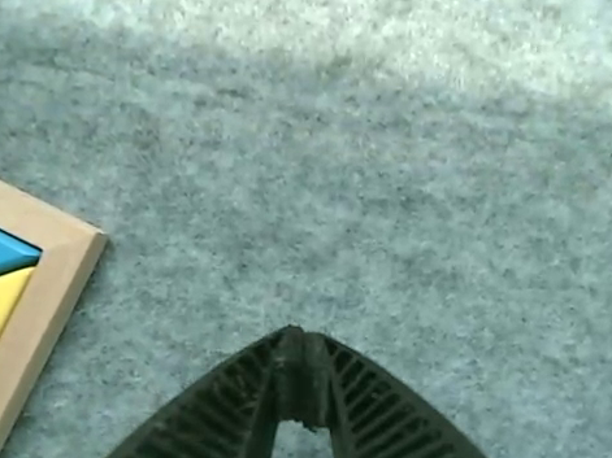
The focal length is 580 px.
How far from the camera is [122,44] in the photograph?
0.162 m

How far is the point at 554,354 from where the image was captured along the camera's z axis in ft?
0.480

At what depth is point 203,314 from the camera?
0.507 ft

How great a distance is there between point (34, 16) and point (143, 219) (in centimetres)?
6.3

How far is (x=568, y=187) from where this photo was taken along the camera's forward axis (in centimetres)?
14.9

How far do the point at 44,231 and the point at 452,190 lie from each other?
104mm

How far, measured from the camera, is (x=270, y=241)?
0.507ft

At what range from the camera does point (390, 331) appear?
150 millimetres

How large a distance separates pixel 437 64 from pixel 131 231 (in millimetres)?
92

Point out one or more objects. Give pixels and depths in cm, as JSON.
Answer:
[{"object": "tray", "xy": [7, 337], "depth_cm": 14.9}]

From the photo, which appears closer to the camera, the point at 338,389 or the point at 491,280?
the point at 338,389

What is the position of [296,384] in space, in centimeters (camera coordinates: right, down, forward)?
(-0.2, 3.1, 11.7)

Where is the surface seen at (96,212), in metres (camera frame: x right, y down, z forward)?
(-0.055, -0.004, 0.159)

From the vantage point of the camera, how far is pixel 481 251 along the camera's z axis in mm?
150

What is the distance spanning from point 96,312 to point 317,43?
0.092 m

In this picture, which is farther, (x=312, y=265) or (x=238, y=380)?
(x=312, y=265)

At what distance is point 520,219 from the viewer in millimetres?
150
